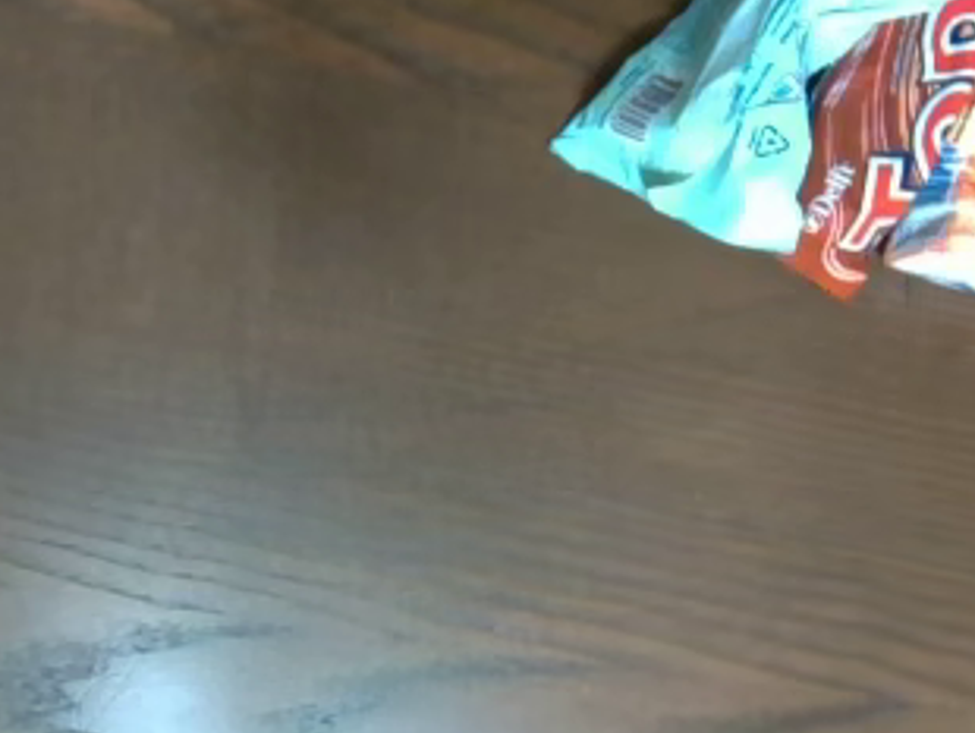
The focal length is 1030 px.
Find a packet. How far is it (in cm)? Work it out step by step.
Pixel: (901, 86)
Opposite edges: (861, 47), (969, 105)
Size in the image = √((969 − 861)² + (105 − 47)²) = 123 px
Actual size ≈ 3.6 cm
Distance from the camera = focal length × actual size ÷ size in the image = 1030 × 3.6 ÷ 123 = 30.1 cm
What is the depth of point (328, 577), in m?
0.336
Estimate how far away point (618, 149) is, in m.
0.312
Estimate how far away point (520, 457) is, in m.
0.339
